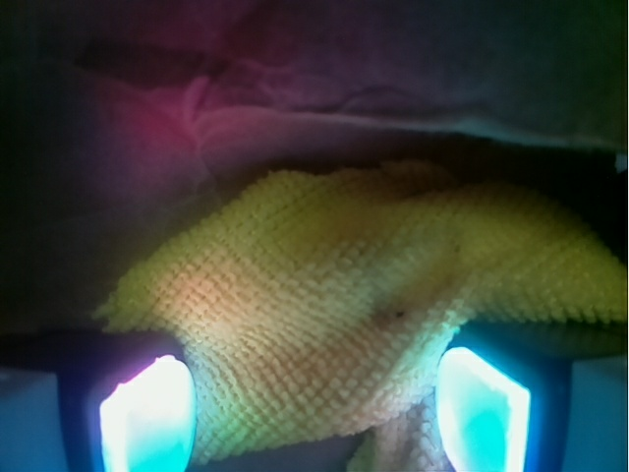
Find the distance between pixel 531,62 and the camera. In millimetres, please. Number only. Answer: 70
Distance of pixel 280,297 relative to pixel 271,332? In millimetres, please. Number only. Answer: 8
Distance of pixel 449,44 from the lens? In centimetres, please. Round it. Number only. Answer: 7
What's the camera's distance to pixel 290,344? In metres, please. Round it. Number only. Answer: 0.07
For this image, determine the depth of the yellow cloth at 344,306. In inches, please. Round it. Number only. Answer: 3
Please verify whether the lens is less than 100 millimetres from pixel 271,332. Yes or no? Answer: yes
